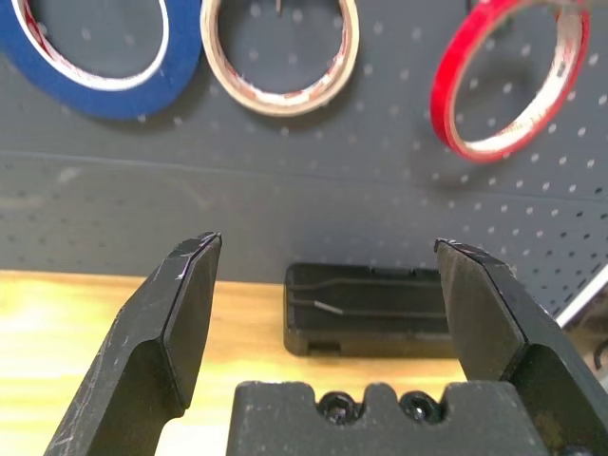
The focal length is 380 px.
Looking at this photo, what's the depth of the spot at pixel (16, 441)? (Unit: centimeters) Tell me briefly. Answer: In camera coordinates, the spot at pixel (16, 441) has a depth of 24.0 cm.
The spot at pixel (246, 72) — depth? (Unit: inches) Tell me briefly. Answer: Looking through the camera, the spot at pixel (246, 72) is about 9.3 in away.
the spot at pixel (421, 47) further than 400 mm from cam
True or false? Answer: False.
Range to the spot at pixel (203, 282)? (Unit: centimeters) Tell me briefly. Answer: Along the camera's viewing axis, the spot at pixel (203, 282) is 10.5 cm out.
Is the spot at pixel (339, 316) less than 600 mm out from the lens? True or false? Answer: True.
